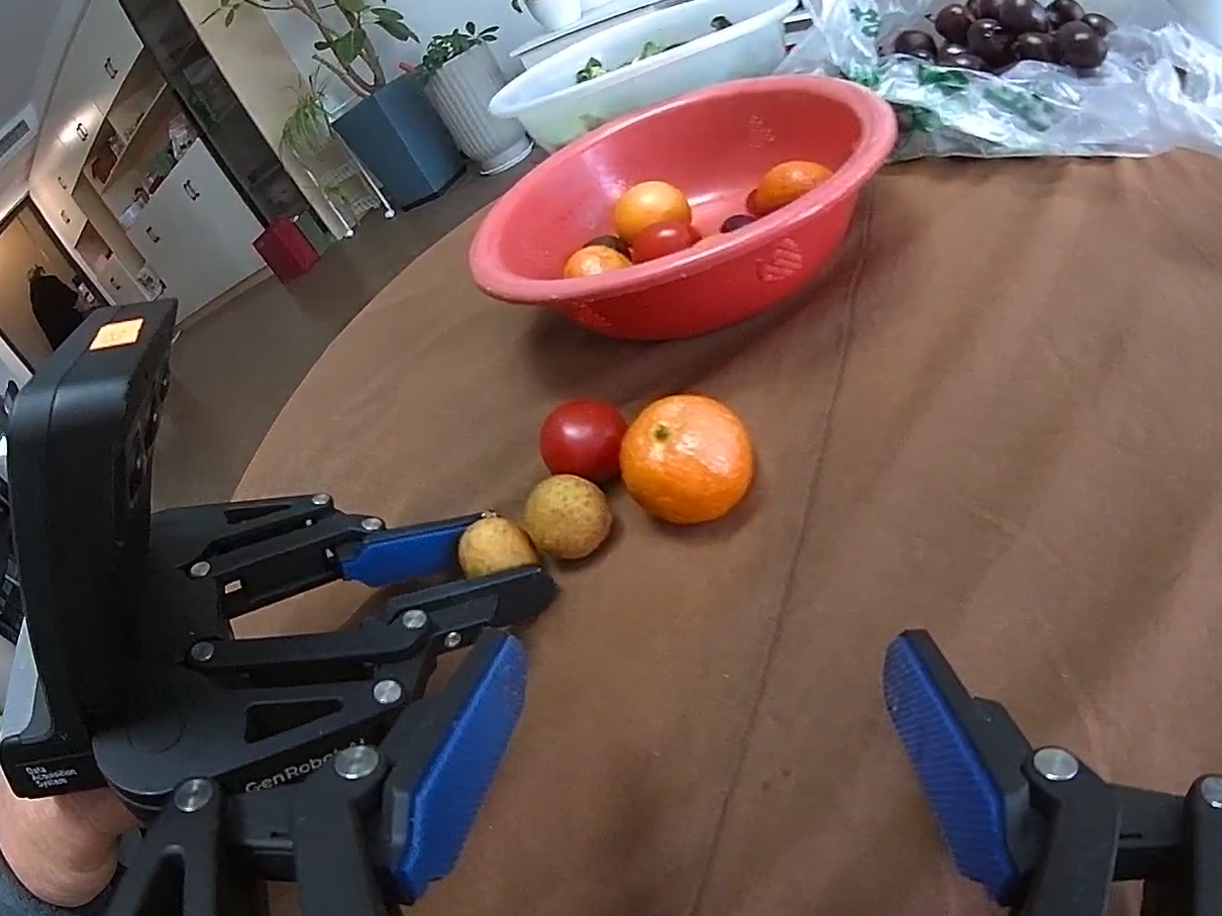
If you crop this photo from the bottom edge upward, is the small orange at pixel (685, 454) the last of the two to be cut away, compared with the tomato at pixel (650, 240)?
no

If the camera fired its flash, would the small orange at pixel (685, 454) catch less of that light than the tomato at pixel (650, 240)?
no

